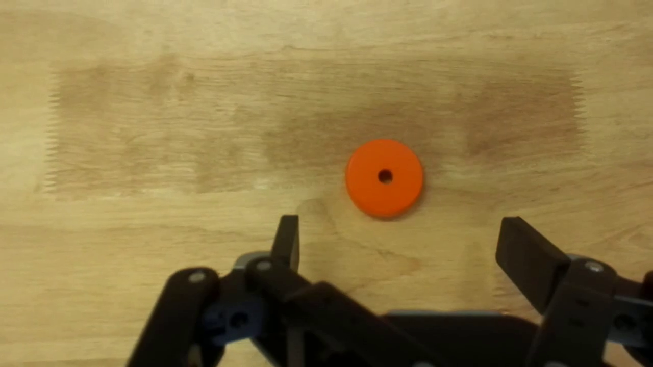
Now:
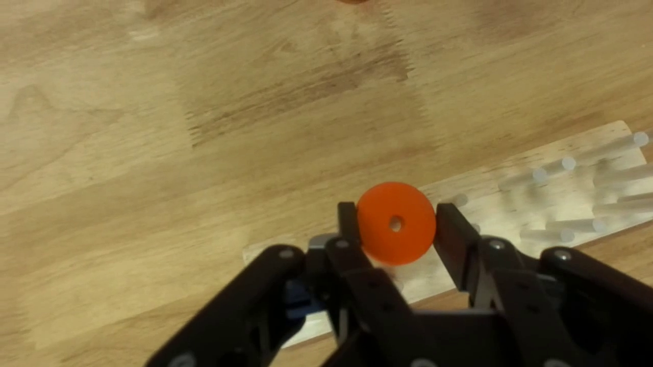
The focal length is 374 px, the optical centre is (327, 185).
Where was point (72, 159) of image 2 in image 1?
hidden
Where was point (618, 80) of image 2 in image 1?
out of view
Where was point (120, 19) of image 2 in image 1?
[435, 144]
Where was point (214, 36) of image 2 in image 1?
[547, 199]
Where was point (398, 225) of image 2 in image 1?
moved
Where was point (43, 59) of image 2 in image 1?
[336, 169]
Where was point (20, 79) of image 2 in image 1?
[305, 187]
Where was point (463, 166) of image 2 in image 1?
out of view
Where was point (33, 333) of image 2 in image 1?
out of view
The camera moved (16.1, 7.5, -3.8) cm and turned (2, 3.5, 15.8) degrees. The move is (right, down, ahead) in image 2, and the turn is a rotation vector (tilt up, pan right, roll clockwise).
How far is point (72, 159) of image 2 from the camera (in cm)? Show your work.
Same point in image 1: hidden, so can't triangulate
Estimated depth ≈ 21.3 cm
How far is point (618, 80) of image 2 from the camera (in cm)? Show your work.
Same point in image 1: out of view, so can't triangulate
Estimated depth ≈ 21.7 cm
